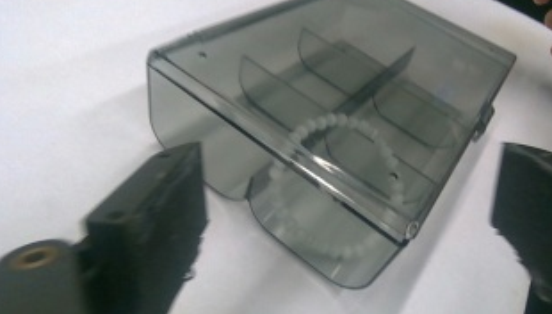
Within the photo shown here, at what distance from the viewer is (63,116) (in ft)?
0.63

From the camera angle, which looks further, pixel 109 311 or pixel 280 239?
pixel 280 239

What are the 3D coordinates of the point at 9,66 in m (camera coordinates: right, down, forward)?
(-0.133, -0.045, 0.206)

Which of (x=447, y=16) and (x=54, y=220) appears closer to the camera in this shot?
(x=54, y=220)

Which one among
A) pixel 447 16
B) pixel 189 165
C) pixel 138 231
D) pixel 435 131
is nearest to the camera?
pixel 138 231

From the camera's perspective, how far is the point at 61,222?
0.509 feet

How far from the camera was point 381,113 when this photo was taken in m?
0.24

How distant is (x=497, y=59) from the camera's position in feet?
0.79

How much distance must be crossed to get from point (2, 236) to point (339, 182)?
0.400ft

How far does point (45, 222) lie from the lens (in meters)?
0.15

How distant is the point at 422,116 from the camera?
0.26m

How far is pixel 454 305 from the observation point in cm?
16.4

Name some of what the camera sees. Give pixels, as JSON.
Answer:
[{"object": "white bead bracelet", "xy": [333, 179]}]

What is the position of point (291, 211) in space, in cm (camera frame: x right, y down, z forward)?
(0.6, 2.2, 15.6)

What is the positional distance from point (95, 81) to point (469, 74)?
232 mm

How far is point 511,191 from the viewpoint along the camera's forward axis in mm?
88

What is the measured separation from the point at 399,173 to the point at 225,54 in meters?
0.10

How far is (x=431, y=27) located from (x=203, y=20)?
15.9 cm
